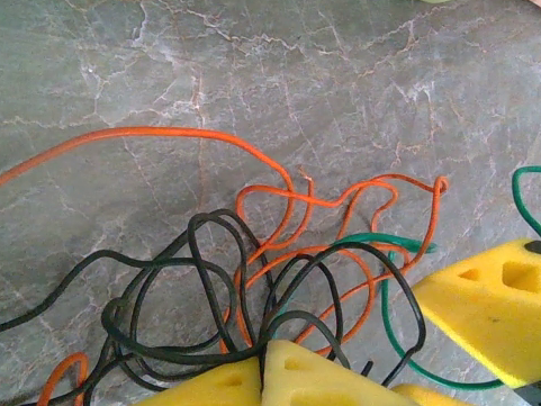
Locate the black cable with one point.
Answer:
[215,217]

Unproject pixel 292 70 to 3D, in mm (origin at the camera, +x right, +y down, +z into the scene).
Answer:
(8, -49, 163)

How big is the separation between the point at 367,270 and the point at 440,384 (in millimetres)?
94

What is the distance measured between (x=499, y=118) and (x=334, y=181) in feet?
0.514

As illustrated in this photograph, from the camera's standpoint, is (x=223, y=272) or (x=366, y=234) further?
(x=366, y=234)

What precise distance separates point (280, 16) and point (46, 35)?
8.1 cm

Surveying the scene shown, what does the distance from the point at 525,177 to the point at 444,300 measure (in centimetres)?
21.6

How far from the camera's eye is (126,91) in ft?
0.403

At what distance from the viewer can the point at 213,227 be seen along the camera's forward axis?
145mm

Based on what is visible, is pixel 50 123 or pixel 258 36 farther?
pixel 258 36

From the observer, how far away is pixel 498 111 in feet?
0.905

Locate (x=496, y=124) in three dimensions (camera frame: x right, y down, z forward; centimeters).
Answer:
(13.9, -4.8, 27.5)

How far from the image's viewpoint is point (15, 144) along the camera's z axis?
10.6 cm

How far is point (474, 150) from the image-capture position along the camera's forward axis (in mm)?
259

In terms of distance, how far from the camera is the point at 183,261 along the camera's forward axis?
0.133m

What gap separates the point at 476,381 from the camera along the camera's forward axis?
283mm

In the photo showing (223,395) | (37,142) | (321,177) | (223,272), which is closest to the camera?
(223,395)

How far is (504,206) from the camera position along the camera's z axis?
29.1 centimetres
